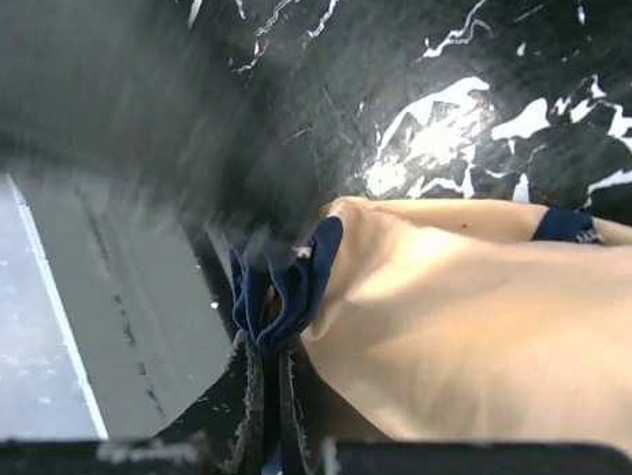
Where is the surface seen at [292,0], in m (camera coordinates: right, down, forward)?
(-0.008, -0.077, 0.180)

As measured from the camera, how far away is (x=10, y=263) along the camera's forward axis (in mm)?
331

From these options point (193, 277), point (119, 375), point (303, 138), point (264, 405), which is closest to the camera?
point (264, 405)

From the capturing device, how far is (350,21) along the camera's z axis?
167 millimetres

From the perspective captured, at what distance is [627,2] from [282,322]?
0.338ft

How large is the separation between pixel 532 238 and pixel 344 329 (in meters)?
0.050

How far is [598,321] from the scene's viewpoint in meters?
0.117

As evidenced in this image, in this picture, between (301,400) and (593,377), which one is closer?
(301,400)

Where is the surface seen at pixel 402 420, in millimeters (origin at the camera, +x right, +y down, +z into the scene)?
(22, 47, 136)

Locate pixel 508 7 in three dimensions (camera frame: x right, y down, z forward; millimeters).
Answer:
(47, -57, 139)

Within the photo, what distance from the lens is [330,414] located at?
85 mm

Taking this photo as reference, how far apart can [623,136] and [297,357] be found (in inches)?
3.49

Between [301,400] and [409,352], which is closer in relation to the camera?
[301,400]

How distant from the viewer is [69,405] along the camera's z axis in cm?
29.9

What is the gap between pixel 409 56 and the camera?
0.156 meters

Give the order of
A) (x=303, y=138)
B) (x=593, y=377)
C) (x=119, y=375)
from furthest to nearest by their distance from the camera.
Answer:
(x=119, y=375), (x=303, y=138), (x=593, y=377)

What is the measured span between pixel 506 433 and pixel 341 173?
0.090 meters

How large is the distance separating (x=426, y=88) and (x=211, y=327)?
0.125 m

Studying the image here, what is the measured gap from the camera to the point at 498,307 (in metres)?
0.127

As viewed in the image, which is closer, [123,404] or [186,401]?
[186,401]

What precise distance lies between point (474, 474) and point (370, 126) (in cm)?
14.2

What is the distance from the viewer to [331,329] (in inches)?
5.39

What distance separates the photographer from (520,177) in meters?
0.141
